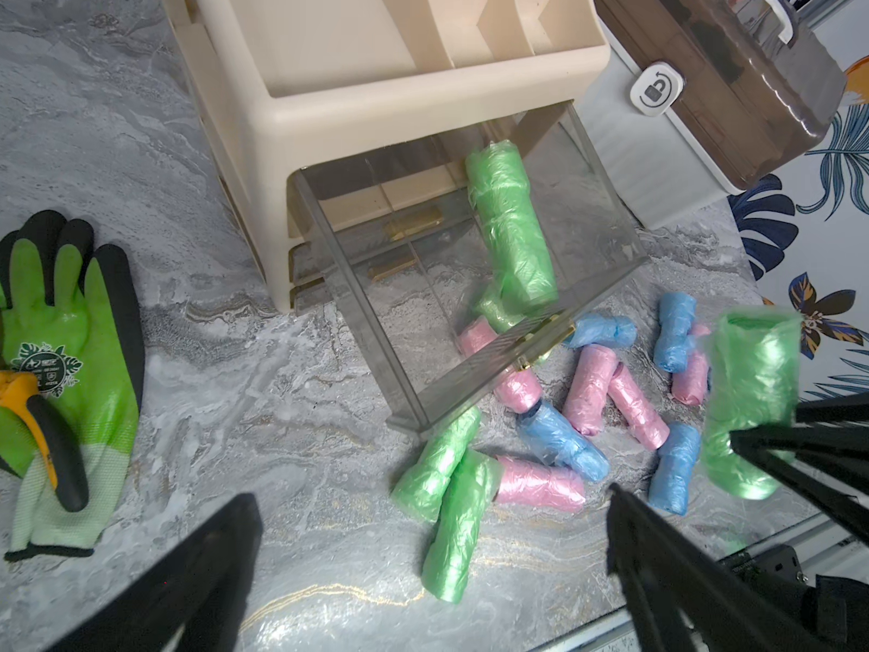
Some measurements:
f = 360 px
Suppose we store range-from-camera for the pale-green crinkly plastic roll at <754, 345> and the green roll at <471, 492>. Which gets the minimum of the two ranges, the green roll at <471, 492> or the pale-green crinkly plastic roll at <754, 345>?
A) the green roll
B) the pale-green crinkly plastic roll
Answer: B)
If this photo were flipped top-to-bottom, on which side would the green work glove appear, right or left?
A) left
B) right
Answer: A)
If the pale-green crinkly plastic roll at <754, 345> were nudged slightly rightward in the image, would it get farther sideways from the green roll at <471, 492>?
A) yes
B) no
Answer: A)
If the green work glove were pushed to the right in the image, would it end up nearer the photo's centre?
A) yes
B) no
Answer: A)
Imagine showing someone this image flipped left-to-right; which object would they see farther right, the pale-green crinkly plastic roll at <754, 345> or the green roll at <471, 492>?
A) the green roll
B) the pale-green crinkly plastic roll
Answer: A)
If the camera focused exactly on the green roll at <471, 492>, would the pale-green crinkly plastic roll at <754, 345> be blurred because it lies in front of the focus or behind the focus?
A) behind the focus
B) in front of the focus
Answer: B)
